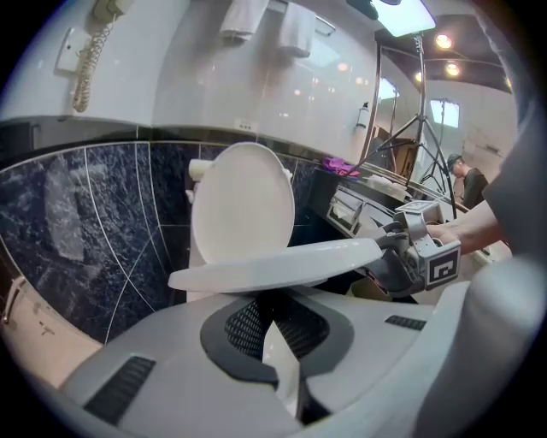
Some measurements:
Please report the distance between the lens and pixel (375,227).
Pixel (375,227) sits about 384 mm away.

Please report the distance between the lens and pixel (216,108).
Pixel (216,108) sits about 407 mm away.

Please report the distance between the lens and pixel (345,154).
Pixel (345,154) sits about 689 mm away.

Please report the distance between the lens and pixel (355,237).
Pixel (355,237) sits about 458 mm away.

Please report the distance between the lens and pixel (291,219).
Pixel (291,219) sits about 486 mm away.

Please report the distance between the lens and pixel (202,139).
Pixel (202,139) sits about 450 mm away.

